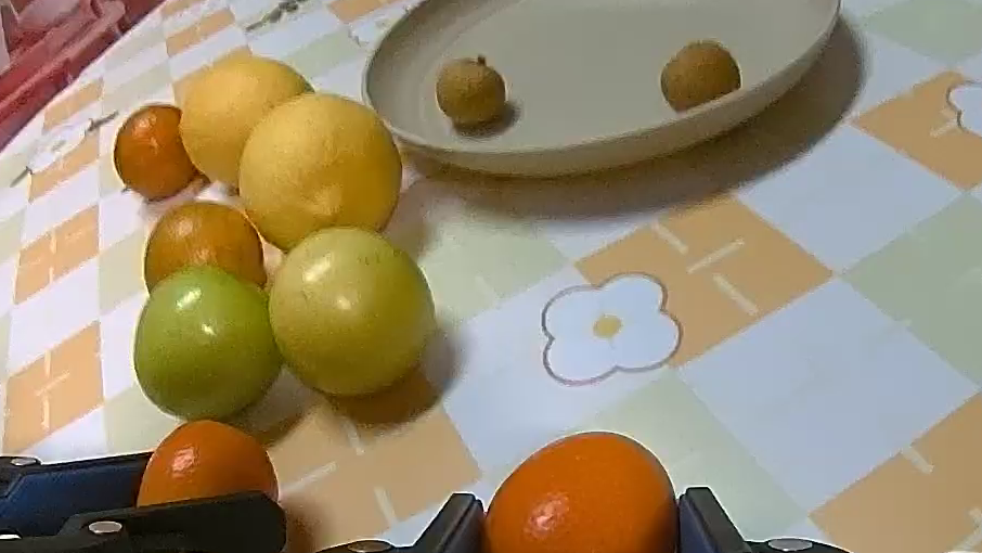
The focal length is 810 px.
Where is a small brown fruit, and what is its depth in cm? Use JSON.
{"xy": [703, 74], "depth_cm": 26.2}
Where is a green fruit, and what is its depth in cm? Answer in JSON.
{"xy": [204, 338], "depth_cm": 21.1}
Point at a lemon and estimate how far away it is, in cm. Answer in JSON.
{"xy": [319, 162], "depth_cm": 24.3}
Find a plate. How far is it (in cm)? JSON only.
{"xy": [577, 21], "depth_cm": 35.1}
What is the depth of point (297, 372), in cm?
22.0
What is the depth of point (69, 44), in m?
0.840
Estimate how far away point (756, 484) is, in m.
0.183
